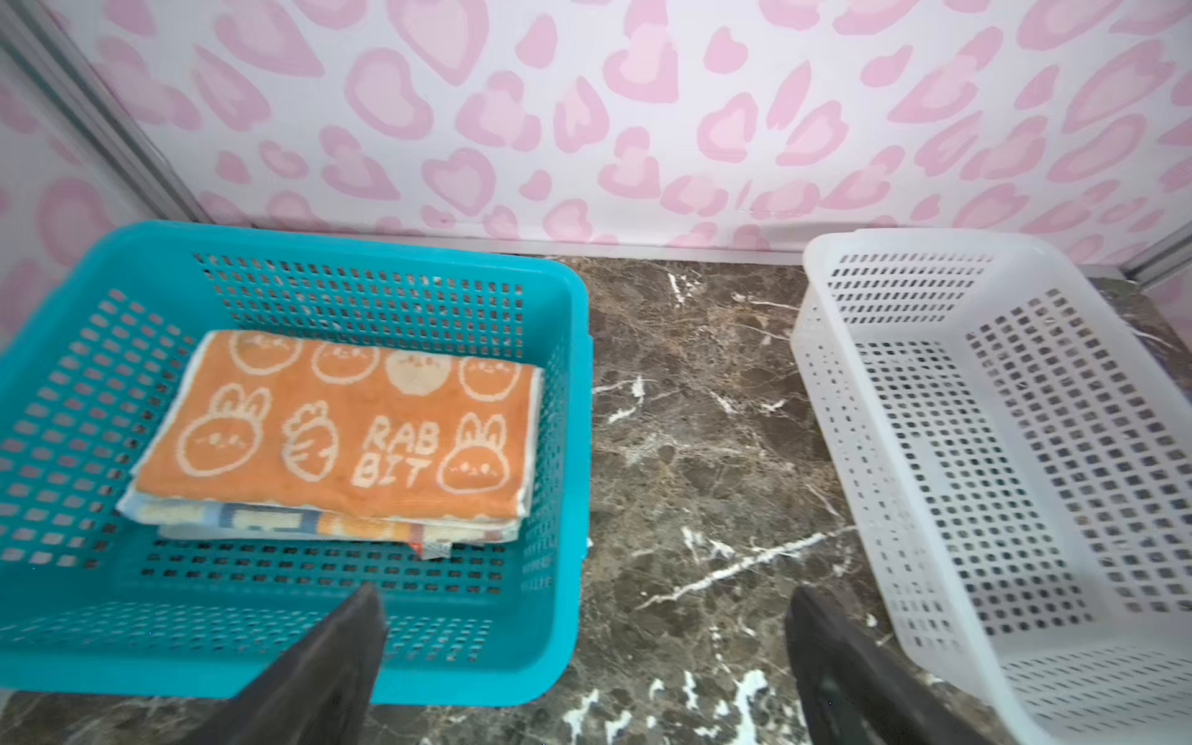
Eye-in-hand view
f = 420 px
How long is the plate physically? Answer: The camera can't see the plate from here.
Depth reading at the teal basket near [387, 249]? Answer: Around 0.317 m
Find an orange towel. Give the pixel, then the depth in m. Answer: [348, 426], 0.308 m
